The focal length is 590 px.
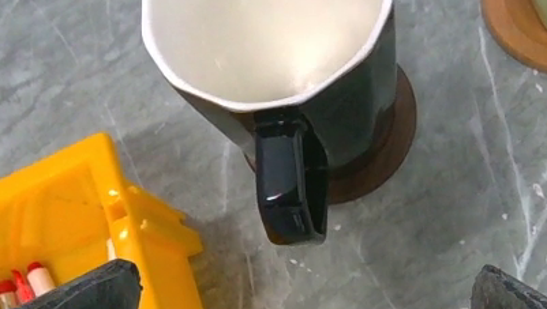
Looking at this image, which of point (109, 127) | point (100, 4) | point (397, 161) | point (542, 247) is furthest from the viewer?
point (100, 4)

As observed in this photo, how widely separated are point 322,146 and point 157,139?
0.133 meters

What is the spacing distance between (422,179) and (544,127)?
0.209ft

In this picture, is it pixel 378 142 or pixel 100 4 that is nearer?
pixel 378 142

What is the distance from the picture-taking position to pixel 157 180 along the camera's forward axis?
0.315 metres

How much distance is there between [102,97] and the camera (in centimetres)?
34.0

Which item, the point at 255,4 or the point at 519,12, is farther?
the point at 519,12

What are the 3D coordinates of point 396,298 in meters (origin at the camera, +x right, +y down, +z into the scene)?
(0.057, 0.067, 0.264)

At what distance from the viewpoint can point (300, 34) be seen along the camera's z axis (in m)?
0.246

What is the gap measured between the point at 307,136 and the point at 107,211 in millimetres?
85

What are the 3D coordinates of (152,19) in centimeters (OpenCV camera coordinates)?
(-3.9, -4.4, 20.1)

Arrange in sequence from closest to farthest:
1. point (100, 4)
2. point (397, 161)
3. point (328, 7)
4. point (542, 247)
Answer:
point (328, 7) < point (542, 247) < point (397, 161) < point (100, 4)

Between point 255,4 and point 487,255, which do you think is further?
point 487,255

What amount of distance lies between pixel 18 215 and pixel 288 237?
0.131 m

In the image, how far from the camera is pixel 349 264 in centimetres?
27.5

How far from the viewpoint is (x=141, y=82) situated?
337 millimetres

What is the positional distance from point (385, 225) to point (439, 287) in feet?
0.128

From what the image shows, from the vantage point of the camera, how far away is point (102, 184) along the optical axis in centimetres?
23.0

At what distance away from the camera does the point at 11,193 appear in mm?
241

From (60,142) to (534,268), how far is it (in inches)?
10.06

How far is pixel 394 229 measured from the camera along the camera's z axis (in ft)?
0.902

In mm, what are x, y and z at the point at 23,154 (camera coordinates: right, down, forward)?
(-138, 1, 341)

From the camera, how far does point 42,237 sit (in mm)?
283
